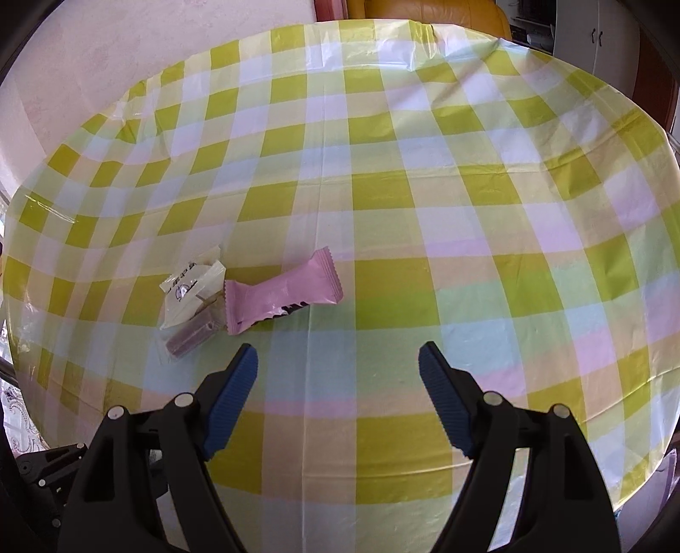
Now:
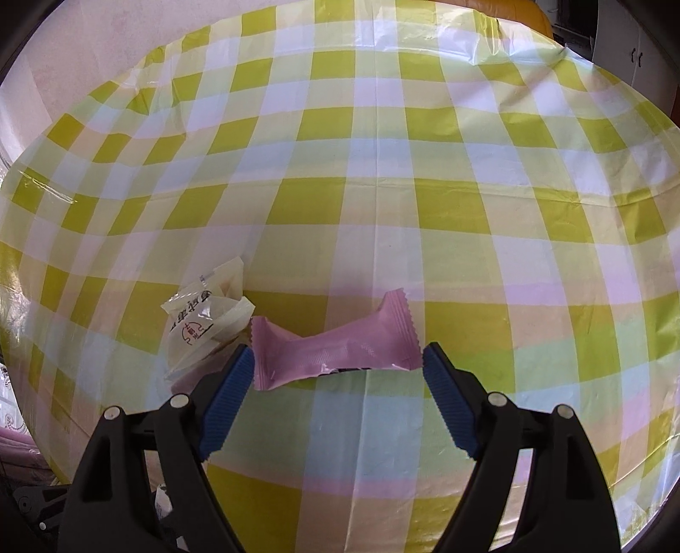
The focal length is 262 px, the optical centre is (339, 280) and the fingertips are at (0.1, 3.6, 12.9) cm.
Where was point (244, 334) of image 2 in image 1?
[221, 295]
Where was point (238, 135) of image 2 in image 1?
[213, 157]
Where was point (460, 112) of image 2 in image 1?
[395, 115]
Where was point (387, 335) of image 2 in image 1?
[317, 278]
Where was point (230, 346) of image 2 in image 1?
[210, 306]
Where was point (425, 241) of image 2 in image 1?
[358, 218]
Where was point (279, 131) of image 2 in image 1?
[246, 150]
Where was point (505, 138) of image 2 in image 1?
[435, 129]
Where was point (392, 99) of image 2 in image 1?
[338, 112]
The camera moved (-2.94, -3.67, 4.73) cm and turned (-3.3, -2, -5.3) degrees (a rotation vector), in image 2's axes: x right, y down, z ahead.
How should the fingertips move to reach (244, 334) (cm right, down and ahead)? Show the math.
Same point in image 1: (221, 295)
Lens distortion: small
Without the rotation = (221, 295) rotated by (3.3, 2, 5.3) degrees = (232, 269)
Parallax in y = 269 - 334 = -65 px
Pixels from centre = 269 - 280 = -11 px
Depth = (focal length * move down - pixels from centre * move ahead) / parallax = (262 * (-3.67) - (-11) * 4.73) / (-65) = (-961.54 - (-52.03)) / (-65) = -909.51 / (-65) = 14.0 cm
Right of the camera ≈ -5.4 cm
Down from the camera ≈ 3.1 cm
From the fingertips = (right, down, depth) - fingertips = (-5.4, 3.1, 14.0) - (0.1, 3.6, 12.9) = (-5.5, -0.5, 1.1) cm
Between the fingers? no
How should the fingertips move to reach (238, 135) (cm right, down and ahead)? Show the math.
Same point in image 1: (213, 157)
Lens distortion: too large to triangulate
Depth ≈ 25.5 cm
Right of the camera ≈ -11.7 cm
Down from the camera ≈ -16.8 cm
From the fingertips = (right, down, depth) - fingertips = (-11.7, -16.8, 25.5) - (0.1, 3.6, 12.9) = (-11.8, -20.4, 12.6) cm
Between the fingers? no
